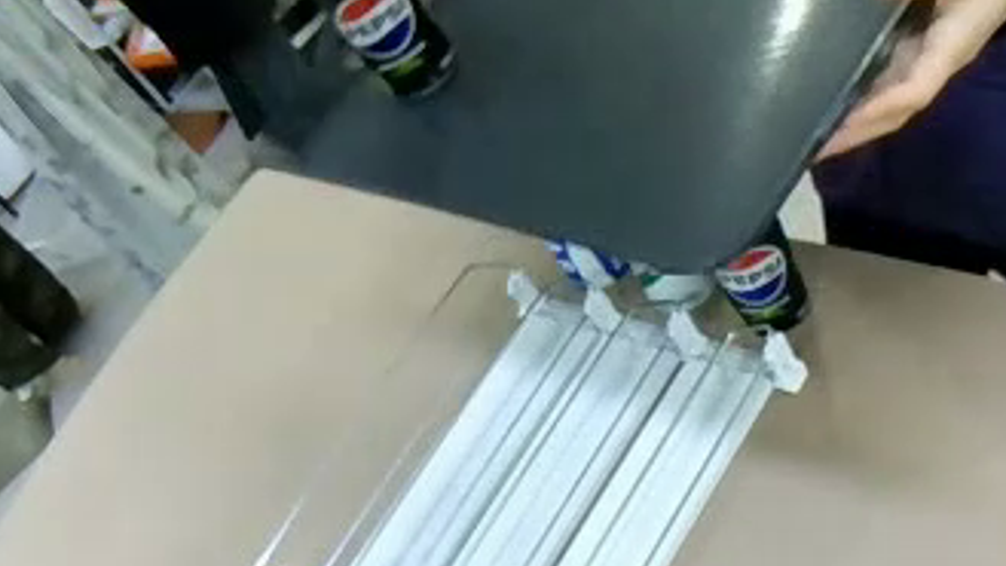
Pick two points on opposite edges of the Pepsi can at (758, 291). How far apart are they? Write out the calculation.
Real span ≈ 4.6 cm
Edge pixels: (737, 307), (797, 264)
Span in pixels = sqrt((797 - 737)^2 + (307 - 264)^2) = 74 px
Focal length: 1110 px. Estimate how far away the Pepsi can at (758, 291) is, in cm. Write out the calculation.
Depth = focal length * real span / span in pixels = 1110 * 4.6 / 74 = 69.0 cm
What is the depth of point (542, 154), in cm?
58.1
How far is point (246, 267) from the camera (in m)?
1.023
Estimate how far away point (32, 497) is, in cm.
97.4
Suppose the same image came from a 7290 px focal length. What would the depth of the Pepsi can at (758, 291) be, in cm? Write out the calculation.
Depth = focal length * real span / span in pixels = 7290 * 4.6 / 74 = 453.2 cm
